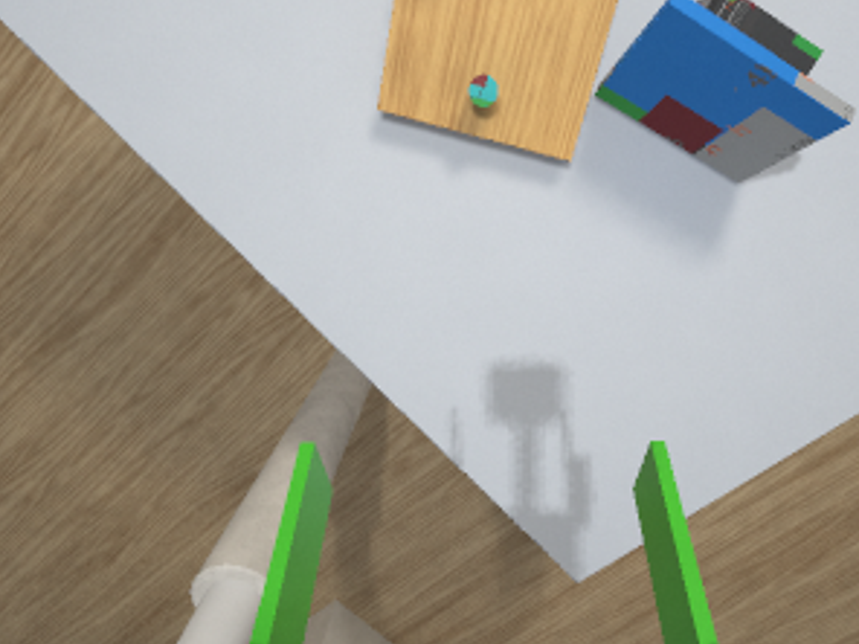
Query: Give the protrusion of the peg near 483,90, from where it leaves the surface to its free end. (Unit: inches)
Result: 0.9 inches
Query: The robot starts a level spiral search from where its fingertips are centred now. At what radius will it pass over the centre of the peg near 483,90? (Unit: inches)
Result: 3.4 inches
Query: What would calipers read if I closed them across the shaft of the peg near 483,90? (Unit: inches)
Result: 0.7 inches
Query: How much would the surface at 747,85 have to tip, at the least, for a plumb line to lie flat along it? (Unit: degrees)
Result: 29 deg
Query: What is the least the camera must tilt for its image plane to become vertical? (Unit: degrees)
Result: 70 deg
